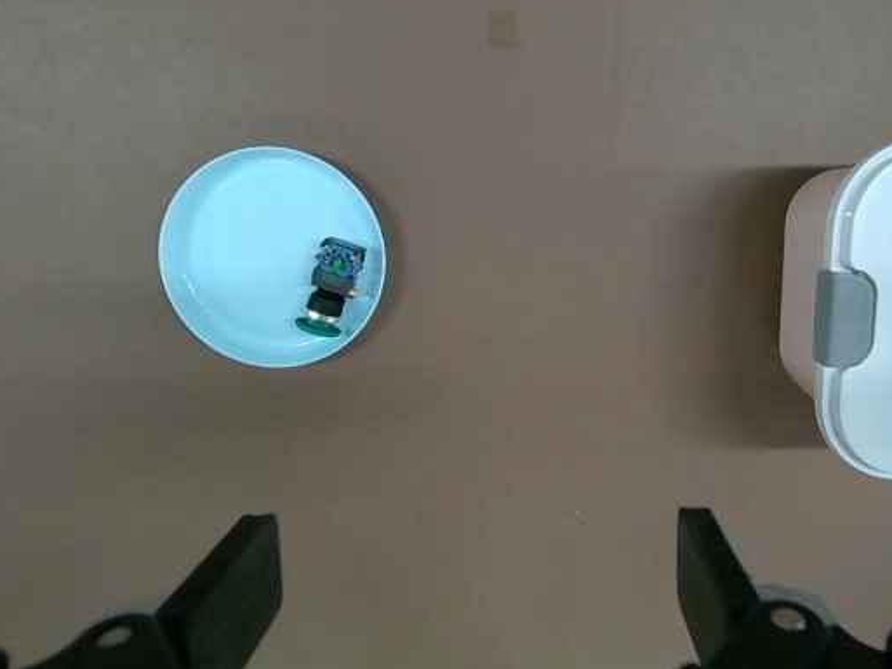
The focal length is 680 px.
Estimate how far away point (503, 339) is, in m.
0.59
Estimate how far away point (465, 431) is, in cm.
60.6
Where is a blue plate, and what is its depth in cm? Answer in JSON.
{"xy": [247, 221], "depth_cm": 56.5}
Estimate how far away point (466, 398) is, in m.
0.60
